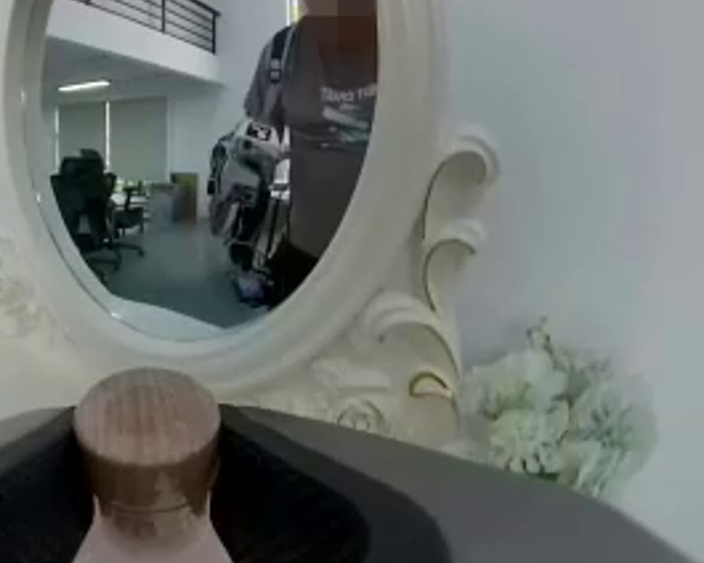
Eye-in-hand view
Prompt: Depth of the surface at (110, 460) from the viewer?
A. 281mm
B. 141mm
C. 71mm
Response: C

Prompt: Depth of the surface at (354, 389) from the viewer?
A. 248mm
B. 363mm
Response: B

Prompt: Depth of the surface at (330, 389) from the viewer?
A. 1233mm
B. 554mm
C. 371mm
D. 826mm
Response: C

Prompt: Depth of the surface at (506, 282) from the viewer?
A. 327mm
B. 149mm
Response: A

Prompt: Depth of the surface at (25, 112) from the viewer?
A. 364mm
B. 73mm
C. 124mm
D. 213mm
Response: A

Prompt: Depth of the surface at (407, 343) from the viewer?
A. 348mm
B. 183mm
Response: A

